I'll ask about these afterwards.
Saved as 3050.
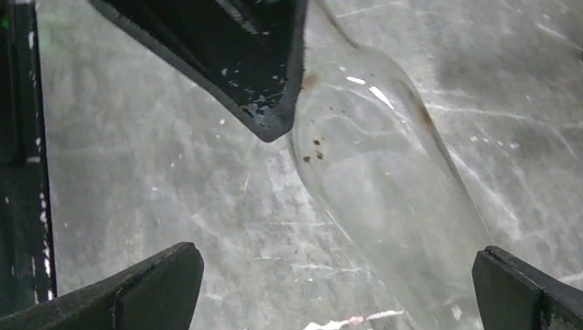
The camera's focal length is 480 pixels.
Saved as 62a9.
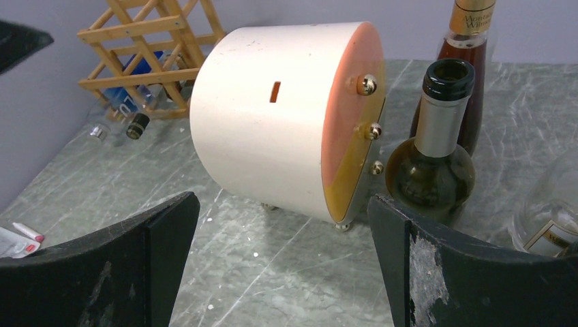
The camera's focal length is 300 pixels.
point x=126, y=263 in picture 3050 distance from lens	0.323 m
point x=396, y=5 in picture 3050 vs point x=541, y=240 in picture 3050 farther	point x=396, y=5 in picture 3050
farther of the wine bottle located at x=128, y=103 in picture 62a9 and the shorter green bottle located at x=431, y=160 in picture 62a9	the wine bottle
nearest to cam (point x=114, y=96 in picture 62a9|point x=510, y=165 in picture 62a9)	point x=510, y=165 in picture 62a9
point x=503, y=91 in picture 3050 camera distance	0.341 m
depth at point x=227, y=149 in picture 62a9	0.325 m
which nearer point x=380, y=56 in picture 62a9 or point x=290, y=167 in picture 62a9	point x=290, y=167 in picture 62a9
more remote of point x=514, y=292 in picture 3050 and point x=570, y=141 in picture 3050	point x=570, y=141 in picture 3050
